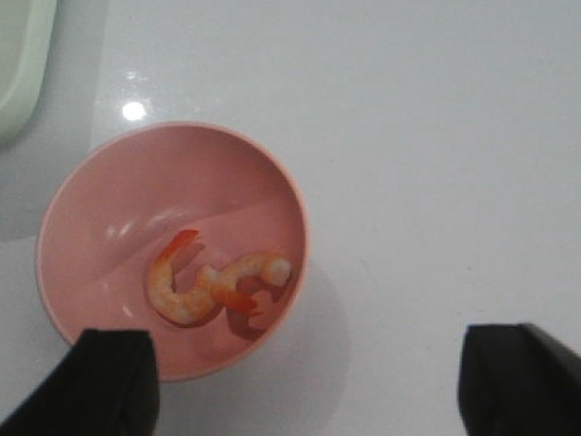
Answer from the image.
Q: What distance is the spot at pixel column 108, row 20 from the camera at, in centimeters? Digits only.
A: 42.4
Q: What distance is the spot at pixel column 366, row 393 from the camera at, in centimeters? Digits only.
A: 33.5
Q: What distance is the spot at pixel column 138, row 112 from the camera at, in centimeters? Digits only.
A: 39.9
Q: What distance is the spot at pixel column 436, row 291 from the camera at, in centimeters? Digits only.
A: 35.5
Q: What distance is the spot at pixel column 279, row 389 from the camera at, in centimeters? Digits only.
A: 33.7
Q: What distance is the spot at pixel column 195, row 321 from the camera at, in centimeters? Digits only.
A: 33.9
